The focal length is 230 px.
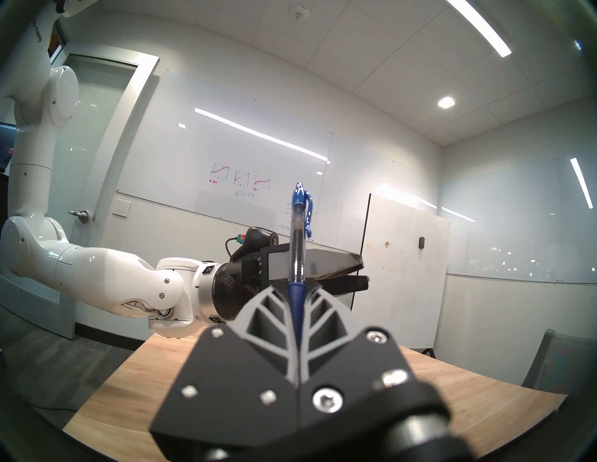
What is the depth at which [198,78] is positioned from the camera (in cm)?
194.3

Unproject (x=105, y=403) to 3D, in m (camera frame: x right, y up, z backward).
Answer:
(-0.266, -0.252, -0.233)

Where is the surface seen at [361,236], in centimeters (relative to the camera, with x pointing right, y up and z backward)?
(72.0, -13.0, -243.7)

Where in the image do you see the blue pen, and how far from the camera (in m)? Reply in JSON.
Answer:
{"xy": [298, 238], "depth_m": 0.151}

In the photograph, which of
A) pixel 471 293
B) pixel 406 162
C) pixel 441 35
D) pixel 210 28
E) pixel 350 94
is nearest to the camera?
pixel 441 35

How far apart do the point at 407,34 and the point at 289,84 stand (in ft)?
3.96

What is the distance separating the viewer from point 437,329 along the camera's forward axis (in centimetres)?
244.8

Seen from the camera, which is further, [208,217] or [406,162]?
[406,162]

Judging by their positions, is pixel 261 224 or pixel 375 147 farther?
pixel 375 147

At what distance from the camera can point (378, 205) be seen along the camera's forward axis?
7.175ft

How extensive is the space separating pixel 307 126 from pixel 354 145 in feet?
1.90

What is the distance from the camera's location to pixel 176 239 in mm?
1801

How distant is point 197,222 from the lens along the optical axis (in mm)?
1868

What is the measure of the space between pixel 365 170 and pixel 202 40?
7.145 feet

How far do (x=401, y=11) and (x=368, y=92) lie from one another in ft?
3.38

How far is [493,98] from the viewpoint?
6.304 feet

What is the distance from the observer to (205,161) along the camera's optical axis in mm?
1924

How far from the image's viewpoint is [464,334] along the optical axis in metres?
2.12
